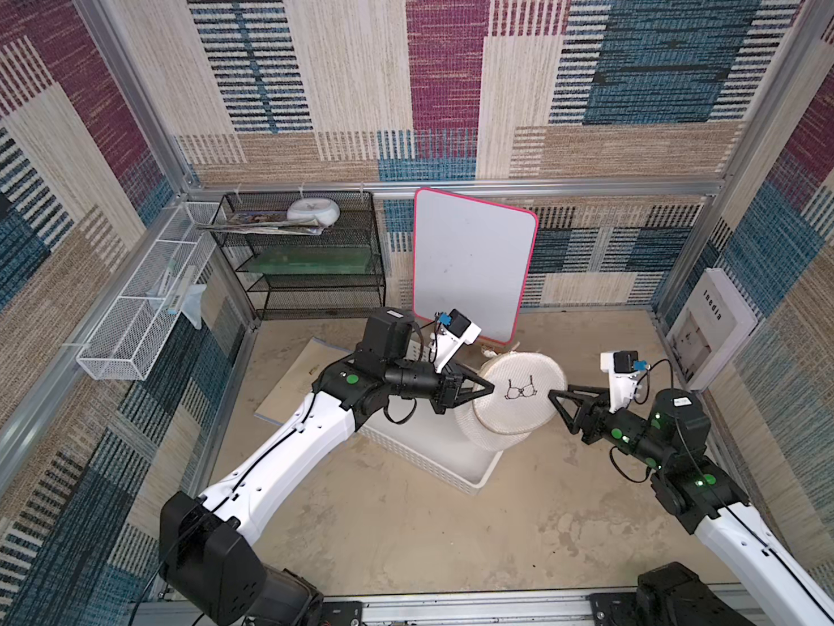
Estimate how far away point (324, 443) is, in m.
0.504
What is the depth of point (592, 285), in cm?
121.4
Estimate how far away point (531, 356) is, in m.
0.687
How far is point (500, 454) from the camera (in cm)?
86.8
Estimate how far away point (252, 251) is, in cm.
106.8
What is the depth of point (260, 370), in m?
1.115
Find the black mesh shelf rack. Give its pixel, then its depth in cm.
(298, 259), 101.4 cm
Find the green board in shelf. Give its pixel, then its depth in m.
(267, 260), 1.005 m
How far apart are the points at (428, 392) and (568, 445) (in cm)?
47.1
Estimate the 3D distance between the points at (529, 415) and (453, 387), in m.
0.184
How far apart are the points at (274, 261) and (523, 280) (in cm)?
57.5
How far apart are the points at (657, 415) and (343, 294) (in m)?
0.892
